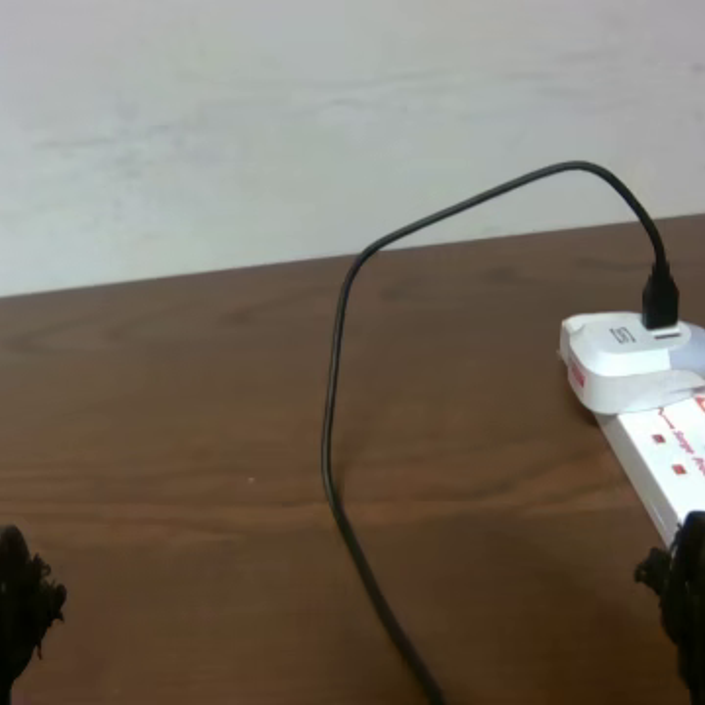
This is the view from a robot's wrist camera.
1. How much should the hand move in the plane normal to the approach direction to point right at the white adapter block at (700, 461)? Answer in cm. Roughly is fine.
right: 17 cm and down: 10 cm
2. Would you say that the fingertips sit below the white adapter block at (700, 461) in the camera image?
yes
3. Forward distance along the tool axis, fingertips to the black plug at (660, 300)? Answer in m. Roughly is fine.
0.24 m
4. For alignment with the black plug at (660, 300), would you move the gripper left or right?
right
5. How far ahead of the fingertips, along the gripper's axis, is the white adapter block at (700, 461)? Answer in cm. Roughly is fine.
18 cm
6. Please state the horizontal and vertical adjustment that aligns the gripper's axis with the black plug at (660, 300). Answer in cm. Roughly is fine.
right: 17 cm and down: 4 cm
